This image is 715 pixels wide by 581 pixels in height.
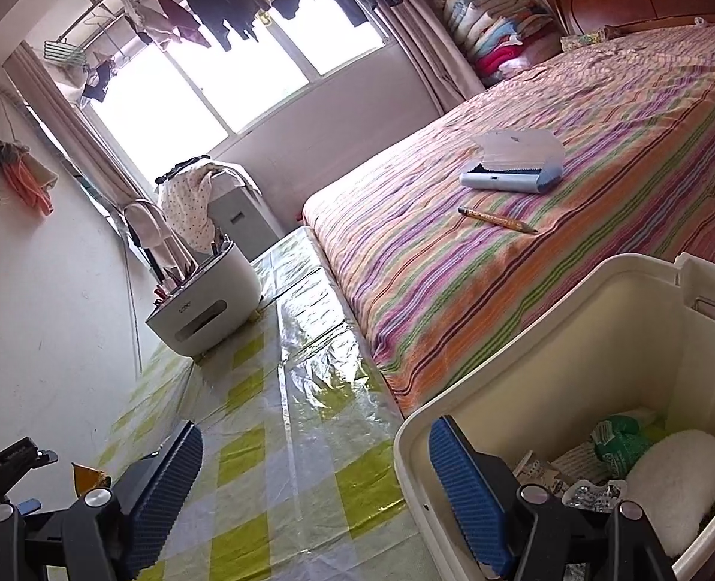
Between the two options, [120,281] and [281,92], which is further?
[281,92]

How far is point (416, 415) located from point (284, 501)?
10.7 centimetres

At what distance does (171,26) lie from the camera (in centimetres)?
162.1

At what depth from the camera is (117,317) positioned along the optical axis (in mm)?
1180

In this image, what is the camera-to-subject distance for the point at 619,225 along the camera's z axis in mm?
295

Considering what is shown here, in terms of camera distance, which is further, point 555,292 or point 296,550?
point 555,292

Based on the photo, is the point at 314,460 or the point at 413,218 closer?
the point at 314,460

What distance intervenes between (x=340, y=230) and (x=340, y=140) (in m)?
2.13

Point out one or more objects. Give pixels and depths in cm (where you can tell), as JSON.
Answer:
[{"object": "pencil", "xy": [495, 219], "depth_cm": 36.4}, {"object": "white wad", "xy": [681, 480]}, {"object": "yellow bag", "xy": [87, 475], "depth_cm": 36.6}, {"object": "striped bed", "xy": [586, 187], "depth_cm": 31.9}]

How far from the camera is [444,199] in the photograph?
0.51 metres

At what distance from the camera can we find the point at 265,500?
0.23 metres

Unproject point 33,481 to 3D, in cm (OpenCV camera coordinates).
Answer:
(-70.3, 40.7, 48.8)

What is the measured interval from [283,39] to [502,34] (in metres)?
1.61

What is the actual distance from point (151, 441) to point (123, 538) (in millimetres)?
469

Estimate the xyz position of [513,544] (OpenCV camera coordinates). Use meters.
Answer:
(0.037, 0.055, 0.062)

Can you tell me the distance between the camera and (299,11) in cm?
221.3

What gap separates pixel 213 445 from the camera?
334 mm

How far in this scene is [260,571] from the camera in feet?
0.56
